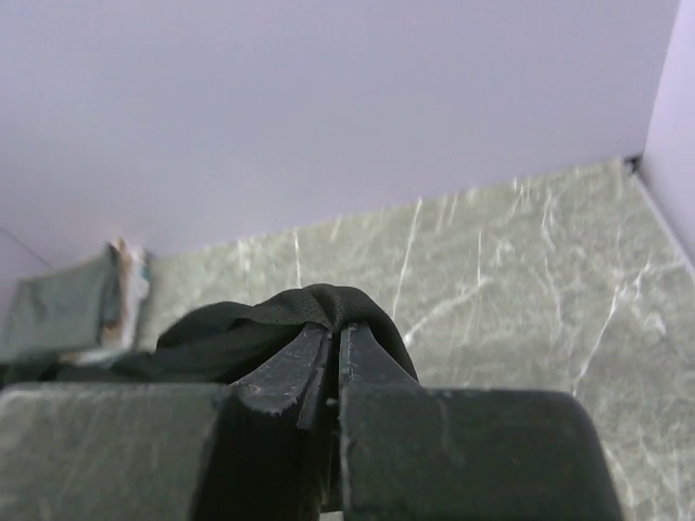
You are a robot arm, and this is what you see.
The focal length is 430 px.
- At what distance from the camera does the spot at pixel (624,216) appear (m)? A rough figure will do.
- ~0.62 m
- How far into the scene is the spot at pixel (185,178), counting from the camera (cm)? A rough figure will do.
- ~74 cm
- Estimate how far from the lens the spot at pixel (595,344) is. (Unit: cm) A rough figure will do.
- ~52 cm
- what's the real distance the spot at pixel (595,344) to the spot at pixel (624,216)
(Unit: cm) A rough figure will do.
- ~22 cm
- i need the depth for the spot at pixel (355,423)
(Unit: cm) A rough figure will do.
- ~3 cm
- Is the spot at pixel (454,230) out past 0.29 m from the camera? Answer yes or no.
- Yes
